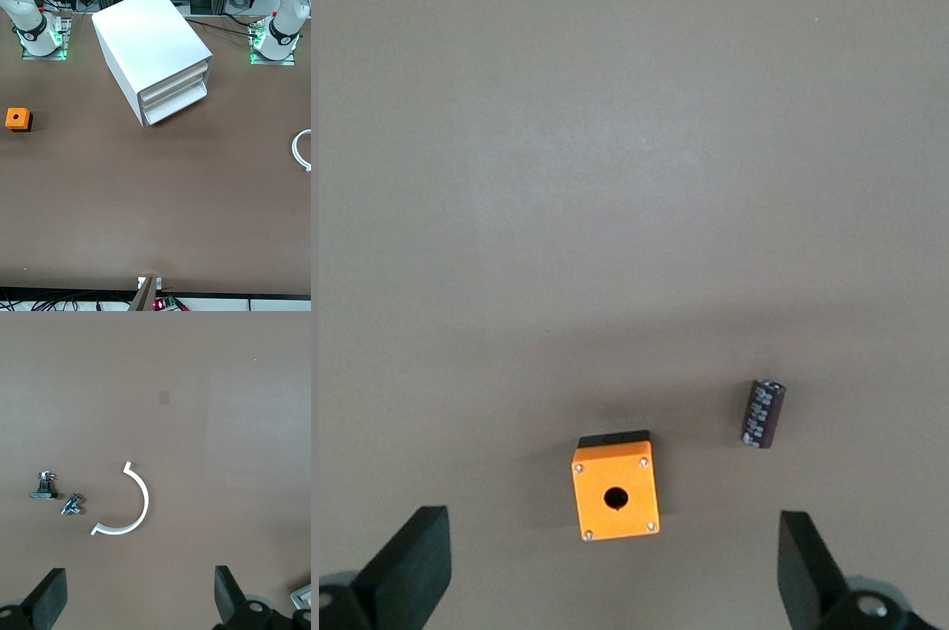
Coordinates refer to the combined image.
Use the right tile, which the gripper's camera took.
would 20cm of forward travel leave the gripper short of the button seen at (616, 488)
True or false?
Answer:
true
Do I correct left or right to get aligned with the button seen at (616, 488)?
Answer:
left
